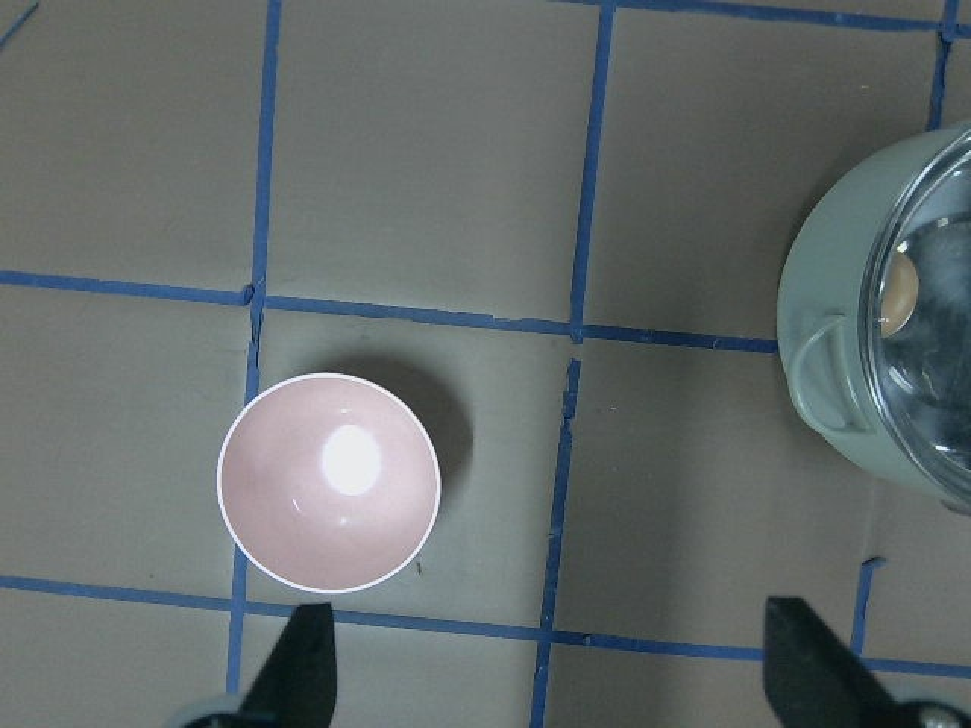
Which way should you move, and how far in each direction, so you point directly at the lid, in cm?
right: 27.4cm; up: 5.9cm
The pink bowl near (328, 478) closer than 55cm to the fingertips?
yes
What forward distance along the tool axis separates the fingertips from the lid, in cm?
32.7cm
